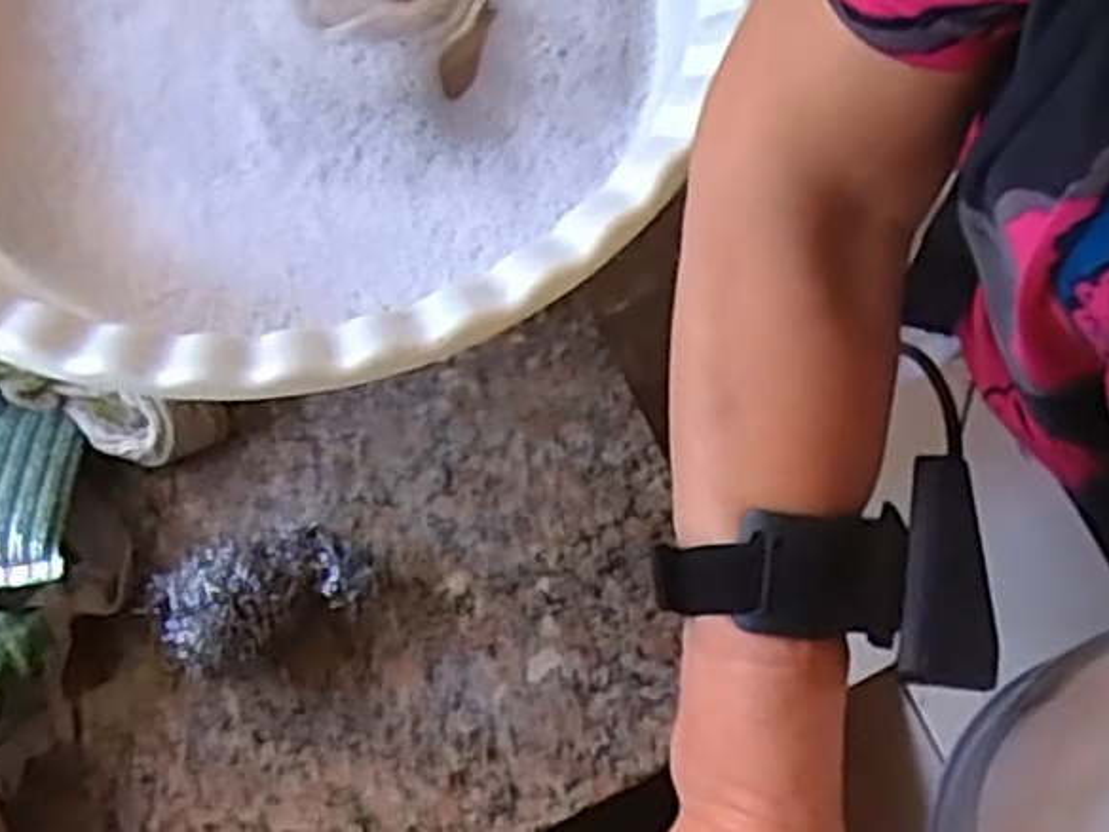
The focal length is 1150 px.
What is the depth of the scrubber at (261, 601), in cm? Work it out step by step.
Endpoints: (164, 649), (368, 549)
Actual span ≈ 9.2 cm
Apparent span = √((368 - 164)² + (649 - 549)²) = 227 px
Depth = focal length × actual span / apparent span = 1150 × 9.2 / 227 = 46.6 cm
